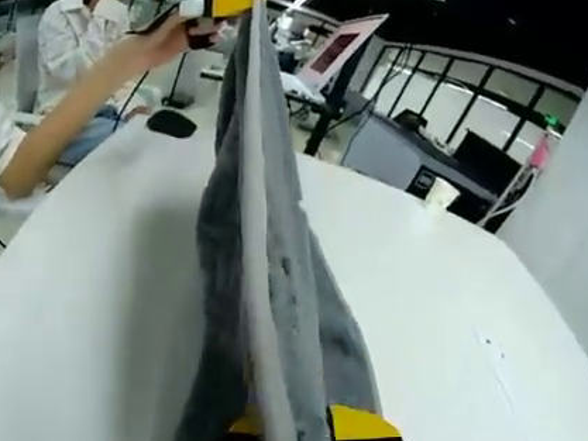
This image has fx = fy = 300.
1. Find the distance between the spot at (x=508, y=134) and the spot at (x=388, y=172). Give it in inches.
Around 89.3 inches.
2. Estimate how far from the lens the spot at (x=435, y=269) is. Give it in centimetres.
Around 45.1 centimetres.
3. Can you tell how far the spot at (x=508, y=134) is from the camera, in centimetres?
Around 306.0 centimetres.
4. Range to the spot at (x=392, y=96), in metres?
Around 5.604 metres.
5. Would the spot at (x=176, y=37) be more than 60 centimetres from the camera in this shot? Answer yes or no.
No.
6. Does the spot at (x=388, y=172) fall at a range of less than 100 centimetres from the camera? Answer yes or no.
No.
